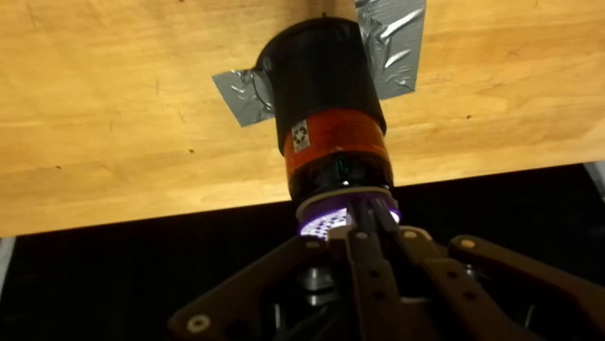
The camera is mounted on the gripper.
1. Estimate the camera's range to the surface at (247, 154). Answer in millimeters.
About 380 mm from the camera.
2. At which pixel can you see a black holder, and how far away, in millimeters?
(322, 76), 232 mm
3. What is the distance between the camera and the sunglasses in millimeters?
This photo doesn't show any sunglasses.
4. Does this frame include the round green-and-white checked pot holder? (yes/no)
No.
